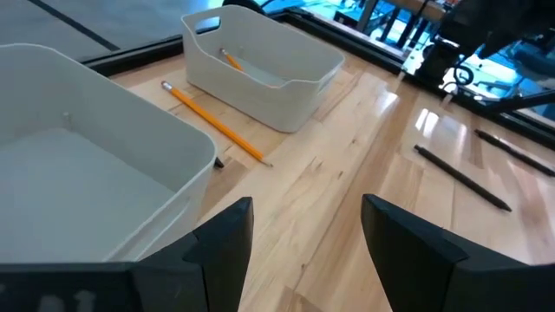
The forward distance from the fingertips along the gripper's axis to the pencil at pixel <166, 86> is 0.277 metres.
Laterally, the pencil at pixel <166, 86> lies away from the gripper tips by 0.159 metres left.
